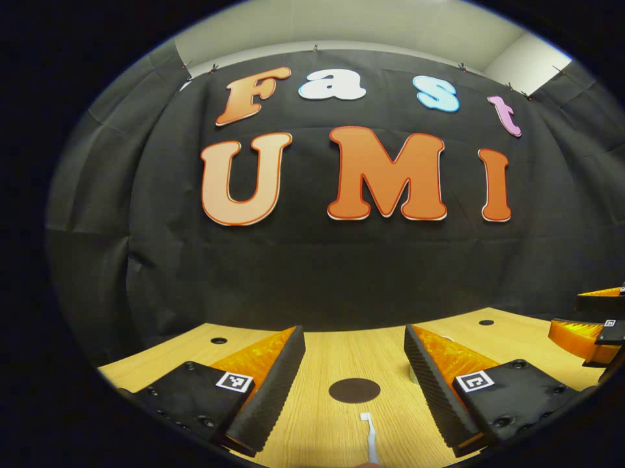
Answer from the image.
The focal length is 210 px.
Input: Need depth of the spot at pixel x=206, y=203 from the camera.
Output: 25.0 inches
Input: Is the spot at pixel x=287, y=321 more distant from the camera than 20 inches?
Output: yes
Input: Say how far the spot at pixel x=484, y=151 is from the spot at pixel x=510, y=316.
Output: 28.4 inches
Input: how far away is the spot at pixel x=465, y=123 from the camera in this shot
Output: 21.2 inches
Input: What is the direct line distance between the spot at pixel x=206, y=203 and the spot at pixel x=465, y=123?
Output: 41.0 inches
Input: Does the spot at pixel x=510, y=316 appear closer to the camera than the spot at pixel x=484, y=151 in this picture?
Output: yes
Input: I want to know how far the spot at pixel x=338, y=312 is from the camera.
Output: 23.3 inches
Input: How far is the spot at pixel x=338, y=312 located from the spot at pixel x=287, y=321?
Output: 6.7 inches
